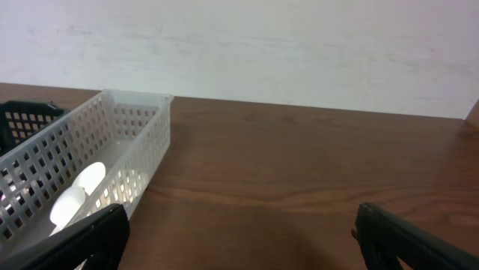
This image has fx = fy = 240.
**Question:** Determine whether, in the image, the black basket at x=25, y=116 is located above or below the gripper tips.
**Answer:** above

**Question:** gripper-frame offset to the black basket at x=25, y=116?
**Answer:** left 12.9 in; down 2.3 in; forward 10.7 in

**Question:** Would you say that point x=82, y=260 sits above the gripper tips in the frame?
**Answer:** no

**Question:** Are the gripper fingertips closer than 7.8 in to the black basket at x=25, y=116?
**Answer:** no

